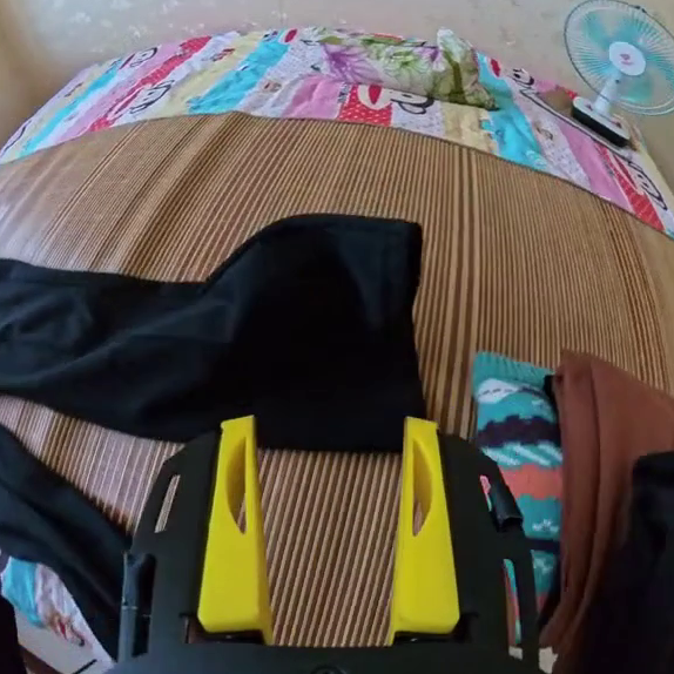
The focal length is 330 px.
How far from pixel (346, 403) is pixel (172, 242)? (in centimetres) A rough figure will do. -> 39cm
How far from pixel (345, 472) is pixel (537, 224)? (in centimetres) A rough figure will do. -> 57cm
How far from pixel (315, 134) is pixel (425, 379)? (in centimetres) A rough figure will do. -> 58cm
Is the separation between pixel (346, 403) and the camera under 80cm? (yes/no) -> yes
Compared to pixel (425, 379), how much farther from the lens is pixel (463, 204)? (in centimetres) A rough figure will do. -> 16cm
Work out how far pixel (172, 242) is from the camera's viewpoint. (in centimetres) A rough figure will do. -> 51cm
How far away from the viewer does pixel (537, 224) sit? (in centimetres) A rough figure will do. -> 57cm
